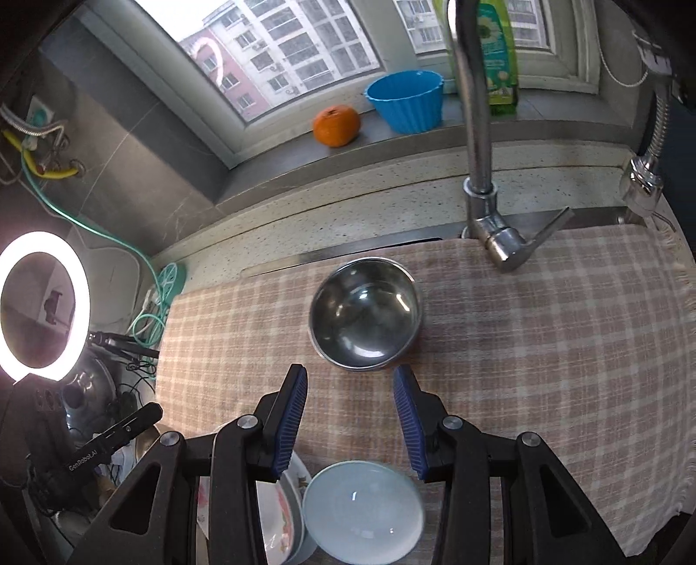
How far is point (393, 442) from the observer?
9.46 inches

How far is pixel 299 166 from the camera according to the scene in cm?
38.8

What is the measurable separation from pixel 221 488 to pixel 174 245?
681 millimetres

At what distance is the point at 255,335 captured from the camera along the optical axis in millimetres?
358

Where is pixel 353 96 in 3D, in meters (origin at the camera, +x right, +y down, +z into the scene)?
(0.007, -0.352, 0.362)

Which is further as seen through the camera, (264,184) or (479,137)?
(264,184)

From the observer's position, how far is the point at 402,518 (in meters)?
0.175

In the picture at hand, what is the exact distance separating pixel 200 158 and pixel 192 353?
0.373m

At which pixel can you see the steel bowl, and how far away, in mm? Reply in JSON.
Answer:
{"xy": [366, 315], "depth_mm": 281}

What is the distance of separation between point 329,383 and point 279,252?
0.854 ft

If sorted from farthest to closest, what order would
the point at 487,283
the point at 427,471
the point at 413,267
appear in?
1. the point at 413,267
2. the point at 487,283
3. the point at 427,471

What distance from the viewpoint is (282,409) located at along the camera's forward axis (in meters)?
0.085

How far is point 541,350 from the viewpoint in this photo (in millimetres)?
213

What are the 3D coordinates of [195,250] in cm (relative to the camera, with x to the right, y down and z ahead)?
(-37.4, -12.7, 57.0)

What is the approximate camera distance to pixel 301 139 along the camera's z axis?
42.3 centimetres

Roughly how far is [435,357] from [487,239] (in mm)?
133

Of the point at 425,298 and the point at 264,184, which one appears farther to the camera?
the point at 264,184

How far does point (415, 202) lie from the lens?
377 mm
